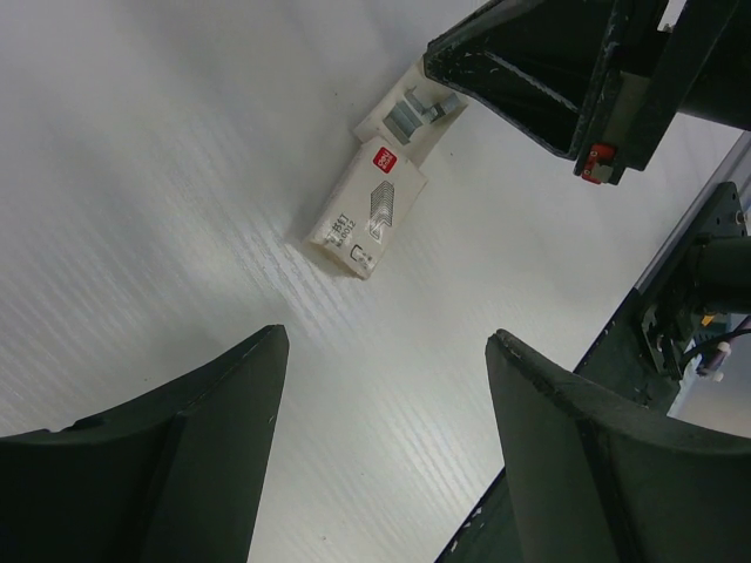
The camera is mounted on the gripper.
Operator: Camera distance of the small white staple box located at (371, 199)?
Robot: It's about 7.5 in away.
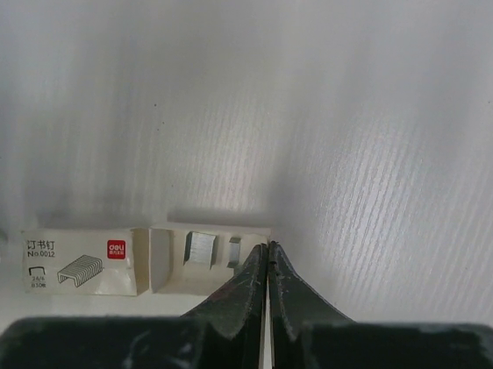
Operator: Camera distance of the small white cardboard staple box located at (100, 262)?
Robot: It's about 6.0 in away.
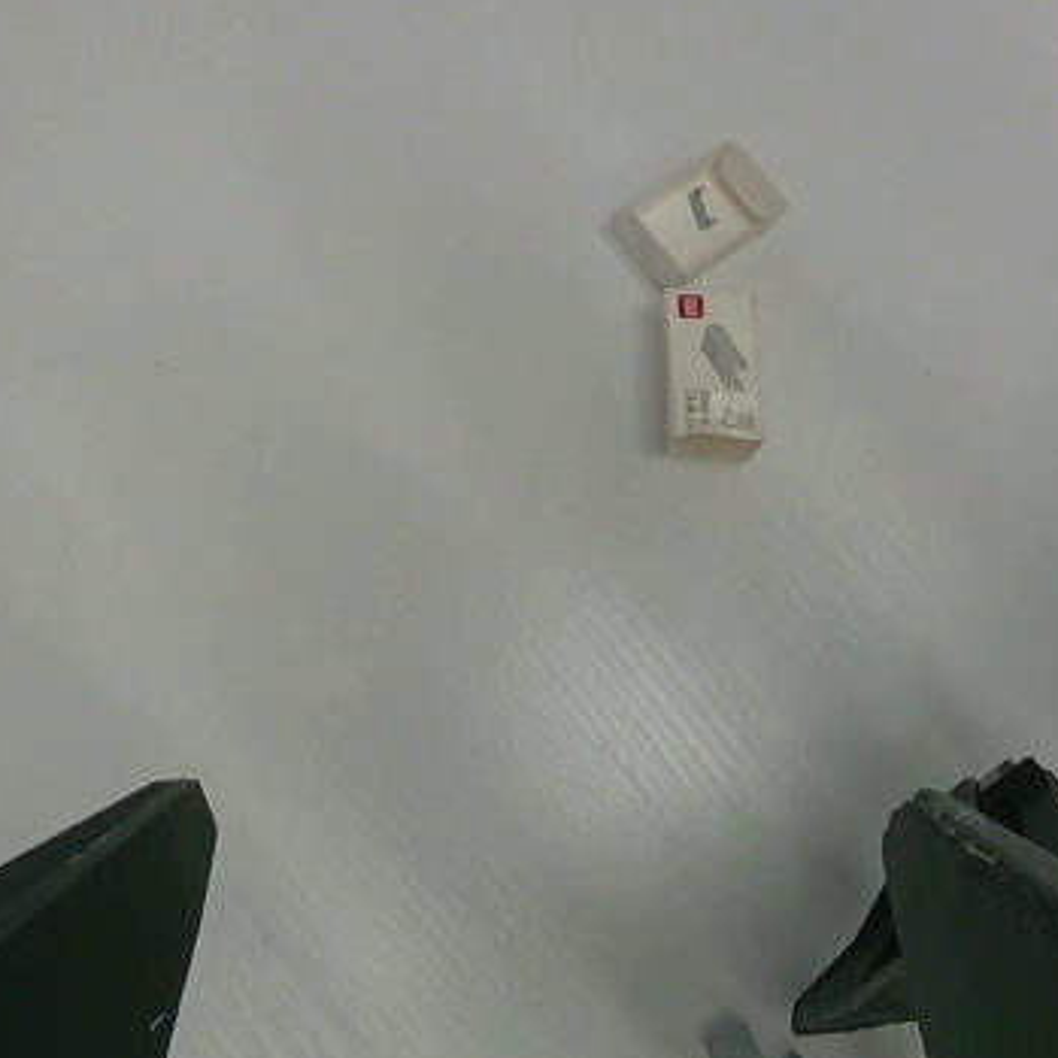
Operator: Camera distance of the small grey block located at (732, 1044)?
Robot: It's about 13.4 in away.
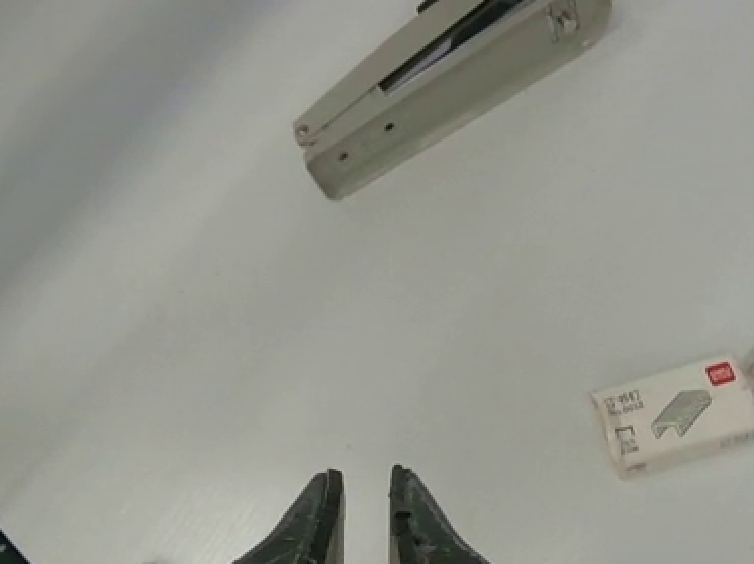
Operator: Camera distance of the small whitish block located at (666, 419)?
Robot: It's about 11.2 in away.
